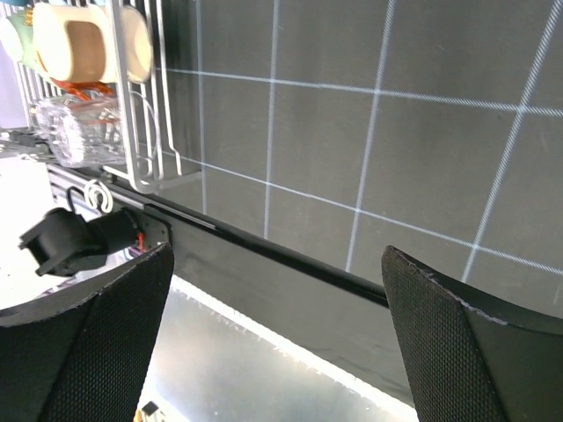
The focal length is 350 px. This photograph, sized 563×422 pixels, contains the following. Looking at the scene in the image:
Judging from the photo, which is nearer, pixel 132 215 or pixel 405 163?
pixel 405 163

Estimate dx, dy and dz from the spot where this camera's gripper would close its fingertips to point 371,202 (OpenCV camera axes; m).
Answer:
(0.085, -0.025, 0.170)

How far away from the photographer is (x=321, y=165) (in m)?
0.339

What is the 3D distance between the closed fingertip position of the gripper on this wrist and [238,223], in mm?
289

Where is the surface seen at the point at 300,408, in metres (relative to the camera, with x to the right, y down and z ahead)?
(0.024, 0.270, 0.467)

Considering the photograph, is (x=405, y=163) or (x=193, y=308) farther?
(x=193, y=308)

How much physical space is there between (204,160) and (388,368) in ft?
1.052

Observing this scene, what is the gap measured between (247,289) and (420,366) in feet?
1.199

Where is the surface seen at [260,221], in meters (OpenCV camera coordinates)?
(-0.026, 0.013, 0.411)

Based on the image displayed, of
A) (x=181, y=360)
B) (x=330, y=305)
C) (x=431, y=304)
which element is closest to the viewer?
(x=431, y=304)

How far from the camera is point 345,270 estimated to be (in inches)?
14.18

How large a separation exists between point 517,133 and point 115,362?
273mm

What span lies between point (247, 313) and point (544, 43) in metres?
0.415

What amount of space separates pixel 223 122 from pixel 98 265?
298mm

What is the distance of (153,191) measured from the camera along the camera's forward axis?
1.297 feet

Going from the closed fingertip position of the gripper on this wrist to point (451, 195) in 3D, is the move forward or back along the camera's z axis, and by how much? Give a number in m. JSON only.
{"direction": "forward", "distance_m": 0.127}

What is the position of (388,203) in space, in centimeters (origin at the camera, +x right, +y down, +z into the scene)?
(9.5, -0.6, 31.0)

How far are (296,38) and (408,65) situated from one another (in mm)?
108

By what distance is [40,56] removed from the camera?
1.089 feet

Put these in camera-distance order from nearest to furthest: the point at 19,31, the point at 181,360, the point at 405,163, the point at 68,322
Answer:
the point at 68,322, the point at 405,163, the point at 19,31, the point at 181,360

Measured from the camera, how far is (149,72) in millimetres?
362

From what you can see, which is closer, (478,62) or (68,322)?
(68,322)

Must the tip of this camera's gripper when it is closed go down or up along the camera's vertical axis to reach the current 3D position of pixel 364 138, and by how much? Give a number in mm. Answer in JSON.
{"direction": "up", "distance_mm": 82}

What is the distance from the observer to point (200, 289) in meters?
0.524

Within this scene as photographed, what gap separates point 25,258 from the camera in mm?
463

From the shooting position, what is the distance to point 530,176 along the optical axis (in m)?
0.241

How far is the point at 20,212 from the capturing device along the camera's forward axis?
711 mm
